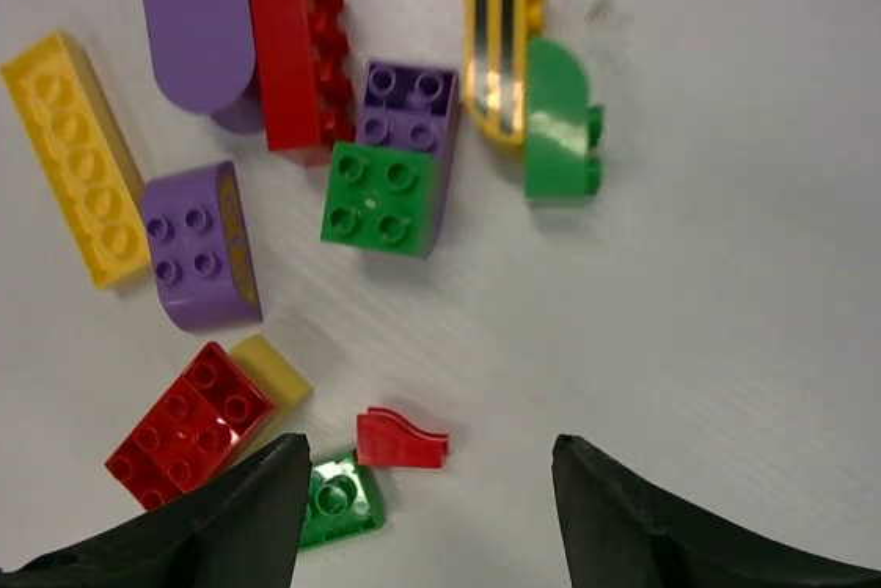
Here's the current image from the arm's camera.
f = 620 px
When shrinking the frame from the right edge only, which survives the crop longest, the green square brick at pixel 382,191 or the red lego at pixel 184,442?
the red lego
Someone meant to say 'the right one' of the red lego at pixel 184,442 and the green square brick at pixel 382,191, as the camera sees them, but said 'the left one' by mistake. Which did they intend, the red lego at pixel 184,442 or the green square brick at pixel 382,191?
the green square brick
